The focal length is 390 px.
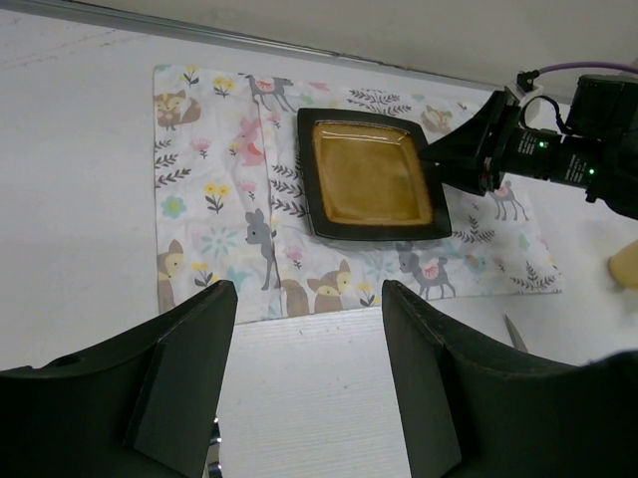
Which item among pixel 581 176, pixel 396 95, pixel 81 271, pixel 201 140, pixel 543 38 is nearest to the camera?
pixel 81 271

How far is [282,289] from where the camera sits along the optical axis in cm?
43.1

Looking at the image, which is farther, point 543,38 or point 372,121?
point 543,38

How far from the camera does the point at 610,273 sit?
24.11 inches

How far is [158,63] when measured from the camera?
1.677 ft

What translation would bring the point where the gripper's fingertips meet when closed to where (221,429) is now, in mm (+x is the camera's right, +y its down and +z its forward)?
(-87, 155, 209)

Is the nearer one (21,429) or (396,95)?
(21,429)

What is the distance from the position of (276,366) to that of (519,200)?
463mm

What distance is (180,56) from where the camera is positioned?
0.53 m

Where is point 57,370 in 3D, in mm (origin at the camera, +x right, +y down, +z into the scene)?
(-43, 20, 62)

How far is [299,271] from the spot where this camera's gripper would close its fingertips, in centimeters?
29.7

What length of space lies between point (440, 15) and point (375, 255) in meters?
0.41

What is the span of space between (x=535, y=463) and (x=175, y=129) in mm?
502

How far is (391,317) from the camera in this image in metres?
0.13

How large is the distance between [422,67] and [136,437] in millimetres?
753

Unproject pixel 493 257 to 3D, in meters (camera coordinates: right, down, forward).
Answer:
(0.242, 0.018, 0.547)

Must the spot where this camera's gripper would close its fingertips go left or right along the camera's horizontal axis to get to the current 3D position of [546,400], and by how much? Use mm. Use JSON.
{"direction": "right", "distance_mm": 33}

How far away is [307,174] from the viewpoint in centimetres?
48.5

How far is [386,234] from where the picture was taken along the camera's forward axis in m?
0.48

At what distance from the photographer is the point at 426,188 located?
54.0 cm

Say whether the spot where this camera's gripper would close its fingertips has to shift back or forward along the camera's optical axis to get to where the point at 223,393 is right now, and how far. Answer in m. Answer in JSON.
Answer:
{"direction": "forward", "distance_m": 0.222}

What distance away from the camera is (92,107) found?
455mm

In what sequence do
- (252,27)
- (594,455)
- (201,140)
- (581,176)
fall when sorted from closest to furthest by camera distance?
(594,455), (581,176), (201,140), (252,27)

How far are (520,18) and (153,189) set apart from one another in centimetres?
63.5

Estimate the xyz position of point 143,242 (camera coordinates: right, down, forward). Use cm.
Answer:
(-18.7, -0.2, 40.6)

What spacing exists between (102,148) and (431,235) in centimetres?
40.6

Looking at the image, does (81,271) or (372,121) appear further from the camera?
(372,121)
